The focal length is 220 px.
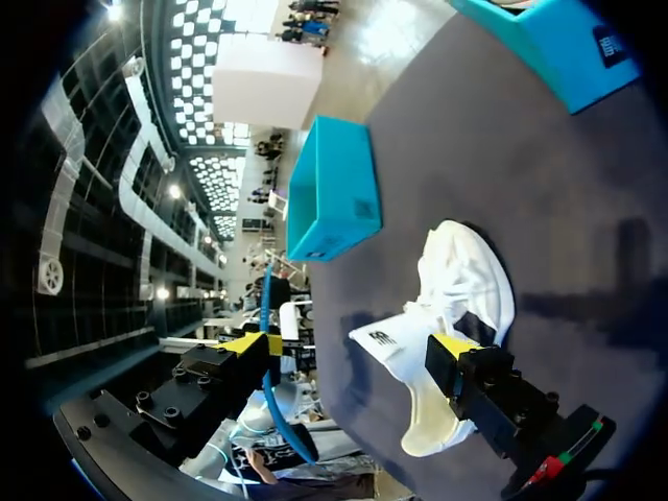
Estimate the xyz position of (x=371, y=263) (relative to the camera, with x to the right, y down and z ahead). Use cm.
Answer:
(5.2, 1.6, 50.0)

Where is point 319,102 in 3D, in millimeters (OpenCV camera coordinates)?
(-621, -3365, 3927)

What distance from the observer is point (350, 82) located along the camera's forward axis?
2.59m

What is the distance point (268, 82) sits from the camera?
3.57 meters

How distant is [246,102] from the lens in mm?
3987

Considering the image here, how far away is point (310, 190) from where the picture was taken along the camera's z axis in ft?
2.67

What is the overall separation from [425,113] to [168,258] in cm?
778.8

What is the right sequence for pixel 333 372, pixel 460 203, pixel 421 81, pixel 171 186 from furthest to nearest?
pixel 171 186
pixel 333 372
pixel 421 81
pixel 460 203

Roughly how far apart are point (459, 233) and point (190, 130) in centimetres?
798.0

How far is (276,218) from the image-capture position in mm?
6353

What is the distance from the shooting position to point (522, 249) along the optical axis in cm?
19.0

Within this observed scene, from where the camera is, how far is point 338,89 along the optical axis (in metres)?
3.01

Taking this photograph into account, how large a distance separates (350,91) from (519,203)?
3.38 metres

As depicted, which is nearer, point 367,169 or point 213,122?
point 367,169

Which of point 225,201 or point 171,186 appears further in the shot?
point 225,201

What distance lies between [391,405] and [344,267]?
0.39 meters

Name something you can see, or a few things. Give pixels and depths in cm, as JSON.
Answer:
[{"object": "shoe", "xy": [459, 303], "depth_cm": 20.2}]

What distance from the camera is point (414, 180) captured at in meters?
0.36
